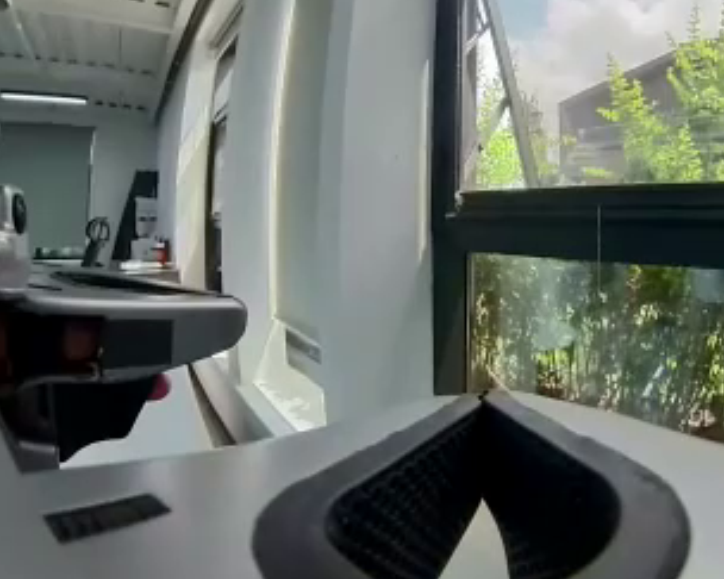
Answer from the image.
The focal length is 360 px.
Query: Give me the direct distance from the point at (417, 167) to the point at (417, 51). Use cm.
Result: Just about 27 centimeters.
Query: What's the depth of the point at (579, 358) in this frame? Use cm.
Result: About 70 centimeters from the camera.
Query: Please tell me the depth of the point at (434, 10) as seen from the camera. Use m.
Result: Around 0.70 meters.
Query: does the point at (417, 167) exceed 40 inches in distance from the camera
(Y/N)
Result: N
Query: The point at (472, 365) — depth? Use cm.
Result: I'd say 96 centimeters.
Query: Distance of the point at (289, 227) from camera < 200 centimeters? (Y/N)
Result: Y
